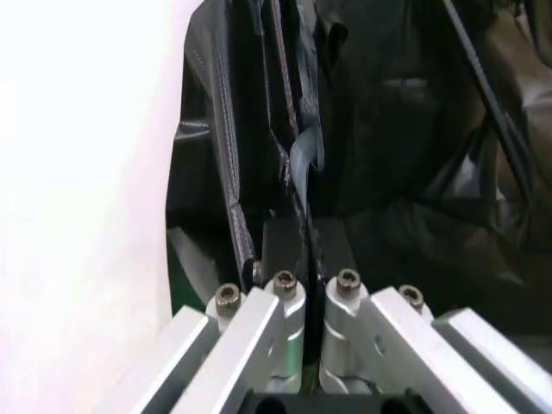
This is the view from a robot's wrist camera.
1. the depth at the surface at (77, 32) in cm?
20.0 centimetres
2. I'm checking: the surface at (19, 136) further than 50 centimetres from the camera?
No
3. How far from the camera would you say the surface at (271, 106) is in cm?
13.2 centimetres
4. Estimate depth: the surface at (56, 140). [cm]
21.8 centimetres
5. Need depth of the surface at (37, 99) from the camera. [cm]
20.7 centimetres
